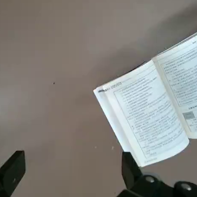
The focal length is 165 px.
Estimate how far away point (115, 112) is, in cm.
39.6
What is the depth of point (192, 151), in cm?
45.4
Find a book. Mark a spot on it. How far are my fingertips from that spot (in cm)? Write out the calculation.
Where the fingertips would meet: at (74, 153), depth ≈ 15.6 cm
Book: at (159, 106), depth ≈ 39.1 cm
Ahead = object depth - fingertip depth = 39.1 - 15.6 = 23.5 cm
Right of the fingertips ≈ 19.0 cm
Down from the fingertips ≈ -3.6 cm
Straight-line distance = √(ahead² + right² + down²) = √(23.5² + 19.0² + (-3.6)²) = 30.4 cm
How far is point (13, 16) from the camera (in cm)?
37.0
